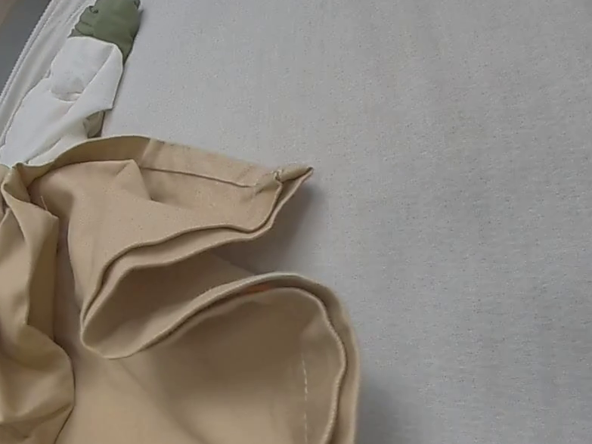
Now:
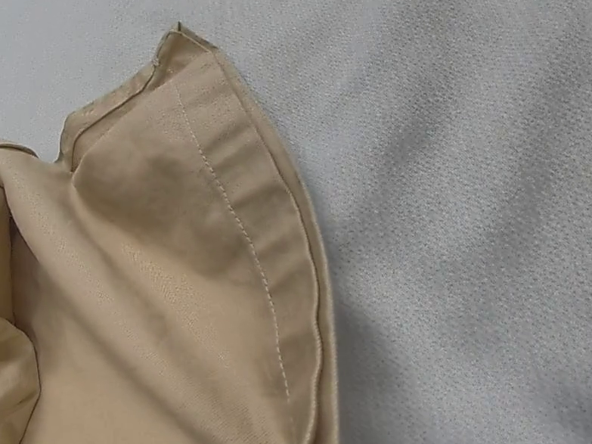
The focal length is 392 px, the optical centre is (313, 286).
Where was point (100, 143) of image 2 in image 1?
moved
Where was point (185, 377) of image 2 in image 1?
moved
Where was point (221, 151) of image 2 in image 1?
moved
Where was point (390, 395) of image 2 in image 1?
moved
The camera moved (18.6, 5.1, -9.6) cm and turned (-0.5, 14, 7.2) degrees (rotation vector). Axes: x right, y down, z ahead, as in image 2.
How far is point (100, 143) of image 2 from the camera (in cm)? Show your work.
Match in image 1: it moved, so can't triangulate
Depth ≈ 13.2 cm
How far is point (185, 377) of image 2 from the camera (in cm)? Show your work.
Match in image 1: it moved, so can't triangulate
Depth ≈ 11.7 cm
